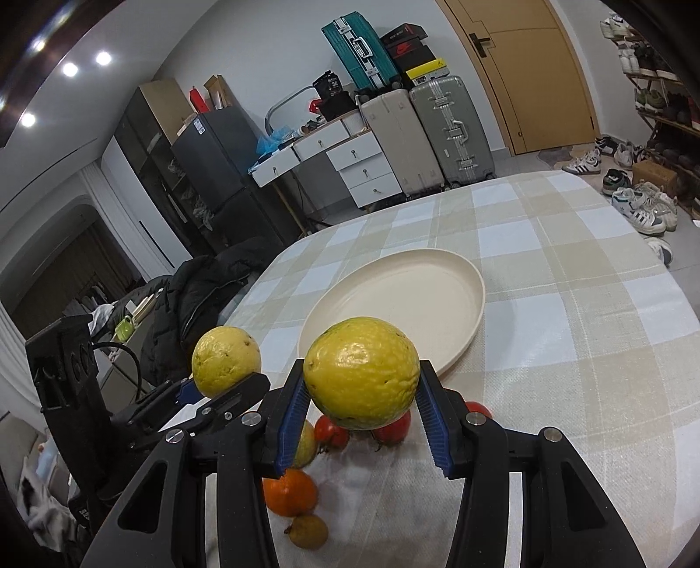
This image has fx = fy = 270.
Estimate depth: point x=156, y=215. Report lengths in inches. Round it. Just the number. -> 92
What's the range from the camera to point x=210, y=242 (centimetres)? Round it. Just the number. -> 252
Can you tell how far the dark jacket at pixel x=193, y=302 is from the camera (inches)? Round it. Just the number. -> 29
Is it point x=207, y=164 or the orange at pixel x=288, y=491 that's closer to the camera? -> orange at pixel x=288, y=491
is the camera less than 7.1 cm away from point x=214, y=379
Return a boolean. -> false
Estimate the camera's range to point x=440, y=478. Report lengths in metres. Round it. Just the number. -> 0.14
